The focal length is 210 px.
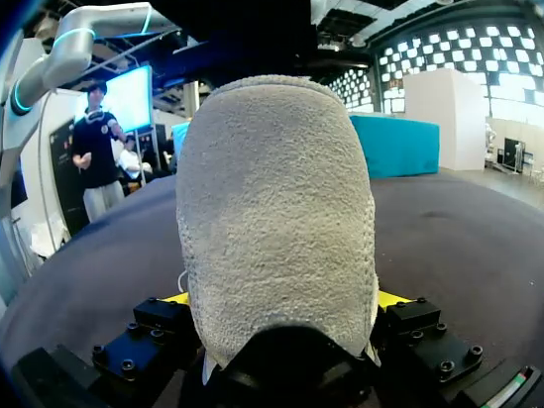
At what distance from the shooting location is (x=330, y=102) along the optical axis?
6.4cm

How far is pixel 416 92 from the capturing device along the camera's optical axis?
378.5 centimetres

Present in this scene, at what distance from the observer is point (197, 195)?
6.3cm

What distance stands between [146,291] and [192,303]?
0.423 feet

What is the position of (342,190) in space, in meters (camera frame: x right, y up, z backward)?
(0.021, 0.004, -0.060)

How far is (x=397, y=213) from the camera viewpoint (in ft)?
0.800

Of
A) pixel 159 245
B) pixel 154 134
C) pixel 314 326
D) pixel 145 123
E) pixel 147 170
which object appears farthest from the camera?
pixel 154 134

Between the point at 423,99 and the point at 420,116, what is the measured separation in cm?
46.9

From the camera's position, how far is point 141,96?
152.4 cm

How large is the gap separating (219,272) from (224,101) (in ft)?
0.178

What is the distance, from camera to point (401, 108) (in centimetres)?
446.1

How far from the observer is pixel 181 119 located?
18.029ft

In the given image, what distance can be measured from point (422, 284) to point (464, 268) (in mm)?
54

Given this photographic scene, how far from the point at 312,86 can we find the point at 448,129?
5303 mm

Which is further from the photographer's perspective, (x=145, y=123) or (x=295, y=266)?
(x=145, y=123)

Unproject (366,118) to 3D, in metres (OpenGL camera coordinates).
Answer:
(0.187, 0.177, -0.367)

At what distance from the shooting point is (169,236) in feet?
0.848

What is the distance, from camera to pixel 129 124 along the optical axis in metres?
1.564

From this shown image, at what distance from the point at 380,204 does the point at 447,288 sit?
0.189 meters

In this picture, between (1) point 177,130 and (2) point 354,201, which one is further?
(1) point 177,130

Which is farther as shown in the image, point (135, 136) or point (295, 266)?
point (135, 136)

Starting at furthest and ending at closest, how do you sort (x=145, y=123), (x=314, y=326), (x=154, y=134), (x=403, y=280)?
(x=154, y=134) → (x=145, y=123) → (x=403, y=280) → (x=314, y=326)

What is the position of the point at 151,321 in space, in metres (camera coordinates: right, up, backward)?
(-0.051, -0.047, -0.065)
